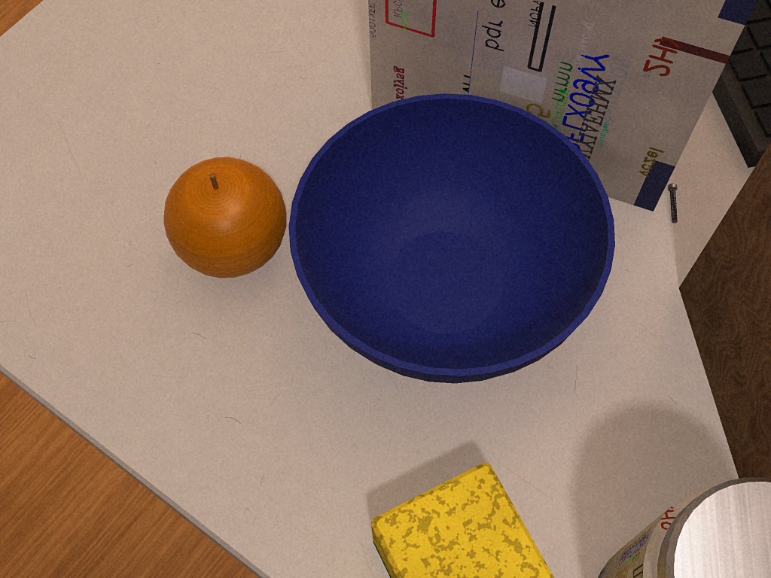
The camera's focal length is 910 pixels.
From where this photo was taken, how far away is the bowl located at 451,237? A rough figure will do. Say it as you would aloud.
forty-seven centimetres
depth check: pixel 470,371 vs the bolt located at 673,202, which is farther
the bolt located at 673,202
Of pixel 384,241 and pixel 760,196, which sits deeper in the scene?
pixel 384,241
Checking: how far is pixel 473,389 from my camera right now? A rough figure will do. Say it as you would aloud.
forty-four centimetres
In this picture, how far from the camera is pixel 15,489? A rough figure will do. Say it as you would aloud.
one hundred seventeen centimetres
Pixel 450,263 closer than 29 centimetres to the lens?
no
I want to know how far the bowl located at 451,237 is from the bolt located at 673,202. A rough figure will do. Say it as you would aloud.
twelve centimetres
Between pixel 450,263 and pixel 760,196, how far is it? A rough figure will do. Say it as you would aloud.
sixteen centimetres
